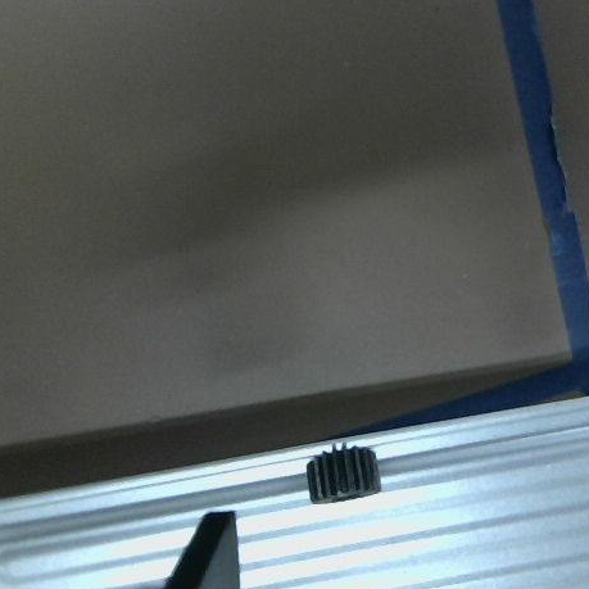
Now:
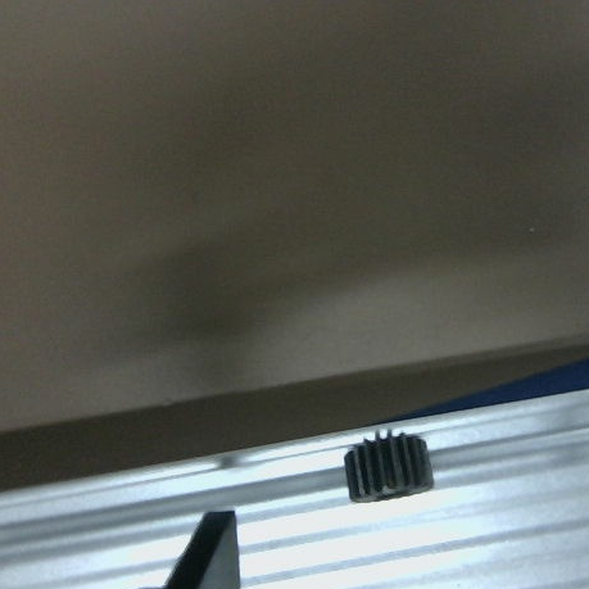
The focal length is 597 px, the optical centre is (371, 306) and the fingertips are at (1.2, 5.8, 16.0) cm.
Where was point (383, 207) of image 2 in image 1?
[343, 253]
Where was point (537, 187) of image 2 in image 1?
[469, 241]
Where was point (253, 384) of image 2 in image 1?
[229, 403]
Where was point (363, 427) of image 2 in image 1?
[322, 441]
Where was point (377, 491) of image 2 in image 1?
[332, 495]
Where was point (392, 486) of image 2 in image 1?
[345, 491]
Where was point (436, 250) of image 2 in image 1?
[387, 291]
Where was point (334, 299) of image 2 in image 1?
[300, 331]
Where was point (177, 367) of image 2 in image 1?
[165, 388]
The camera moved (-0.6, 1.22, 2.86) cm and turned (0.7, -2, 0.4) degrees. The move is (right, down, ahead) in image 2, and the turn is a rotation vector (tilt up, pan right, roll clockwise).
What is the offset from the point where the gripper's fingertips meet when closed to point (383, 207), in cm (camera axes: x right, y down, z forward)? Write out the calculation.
In image 1: (343, 253)
Lens distortion: small
With the camera's turn undone = (343, 253) rotated by (-0.7, 2, -0.4) degrees = (364, 261)
Shift in y = 261 - 207 = 54 px
Pixels from centre = 261 - 306 = -45 px
Depth = (focal length * move down - pixels from centre * move ahead) / shift = (597 * 1.22 - (-45) * 2.86) / 54 = (728.34 - (-128.7)) / 54 = 857.04 / 54 = 15.9 cm
Right of the camera = (x - centre x) * depth / focal length = (383 - 371) * 15.9 / 597 = 0.3 cm
Down from the camera = (y - centre y) * depth / focal length = (207 - 306) * 15.9 / 597 = -2.6 cm
From the fingertips = (right, down, depth) - fingertips = (0.3, -2.6, 15.9) - (1.2, 5.8, 16.0) = (-0.9, -8.4, -0.1) cm
Between the fingers? no
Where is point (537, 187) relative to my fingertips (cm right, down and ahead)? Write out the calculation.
In image 1: (469, 241)
Lens distortion: small
With the camera's turn undone = (469, 241) rotated by (-0.7, 2, -0.4) degrees = (490, 247)
Shift in y = 247 - 187 = 60 px
Pixels from centre = 247 - 306 = -59 px
Depth = (focal length * move down - pixels from centre * move ahead) / shift = (597 * 1.22 - (-59) * 2.86) / 60 = (728.34 - (-168.74)) / 60 = 897.08 / 60 = 15.0 cm
Right of the camera = (x - centre x) * depth / focal length = (537 - 371) * 15.0 / 597 = 4.2 cm
Down from the camera = (y - centre y) * depth / focal length = (187 - 306) * 15.0 / 597 = -3.0 cm
From the fingertips = (right, down, depth) - fingertips = (4.2, -3.0, 15.0) - (1.2, 5.8, 16.0) = (3.0, -8.8, -1.0) cm
Between the fingers? no
